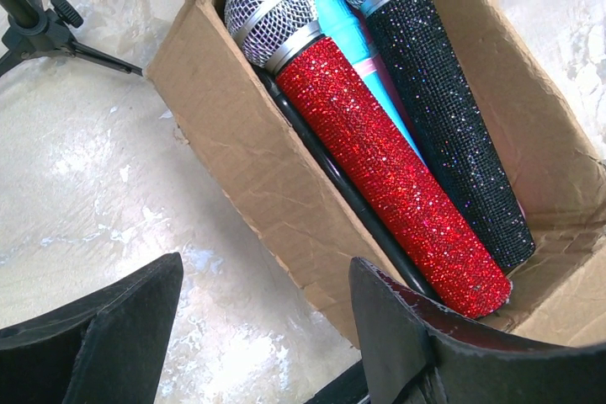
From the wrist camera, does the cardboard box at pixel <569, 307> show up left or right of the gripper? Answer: right
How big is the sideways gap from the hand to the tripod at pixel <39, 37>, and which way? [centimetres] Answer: left by 15.7 cm
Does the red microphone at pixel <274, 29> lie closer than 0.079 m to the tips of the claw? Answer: nope
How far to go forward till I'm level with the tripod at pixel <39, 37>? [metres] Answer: 0.162 m
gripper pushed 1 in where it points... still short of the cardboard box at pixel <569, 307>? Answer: nope
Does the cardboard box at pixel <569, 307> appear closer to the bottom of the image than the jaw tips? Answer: yep
